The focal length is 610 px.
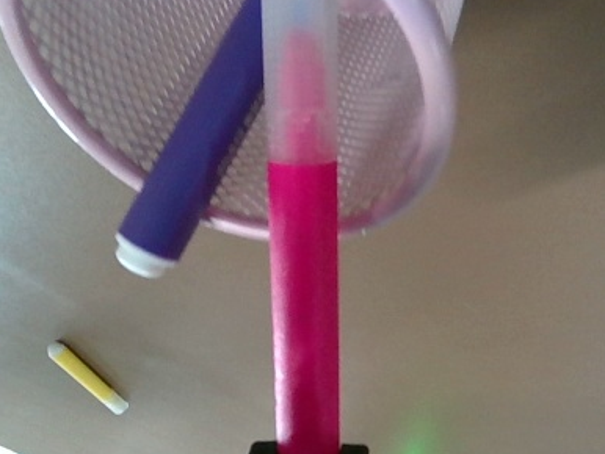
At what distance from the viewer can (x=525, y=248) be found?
0.273 m

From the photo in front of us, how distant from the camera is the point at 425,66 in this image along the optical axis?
0.095 metres

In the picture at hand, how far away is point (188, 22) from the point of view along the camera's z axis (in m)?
0.166

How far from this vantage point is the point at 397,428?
19.38 inches

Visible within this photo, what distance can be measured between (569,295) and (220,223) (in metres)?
0.208

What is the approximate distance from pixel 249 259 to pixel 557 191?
17.8cm

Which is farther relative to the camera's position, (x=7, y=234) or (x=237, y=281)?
(x=7, y=234)

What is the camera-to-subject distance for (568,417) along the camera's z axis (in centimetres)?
38.8

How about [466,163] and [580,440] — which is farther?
[580,440]

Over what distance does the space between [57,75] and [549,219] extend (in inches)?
7.85

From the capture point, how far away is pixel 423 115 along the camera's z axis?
0.113 metres

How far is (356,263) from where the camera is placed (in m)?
0.323

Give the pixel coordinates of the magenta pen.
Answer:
[304,306]

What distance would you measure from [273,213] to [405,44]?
61 millimetres

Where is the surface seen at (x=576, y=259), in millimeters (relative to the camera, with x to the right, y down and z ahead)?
(125, 15, 268)

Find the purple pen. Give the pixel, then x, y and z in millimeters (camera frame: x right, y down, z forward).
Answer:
[218,118], at (-18, -24, 137)

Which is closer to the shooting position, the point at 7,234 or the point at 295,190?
the point at 295,190

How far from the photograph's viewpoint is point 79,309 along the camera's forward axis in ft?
1.597

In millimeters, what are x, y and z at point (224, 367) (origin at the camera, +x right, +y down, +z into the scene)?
(-62, 114, 495)
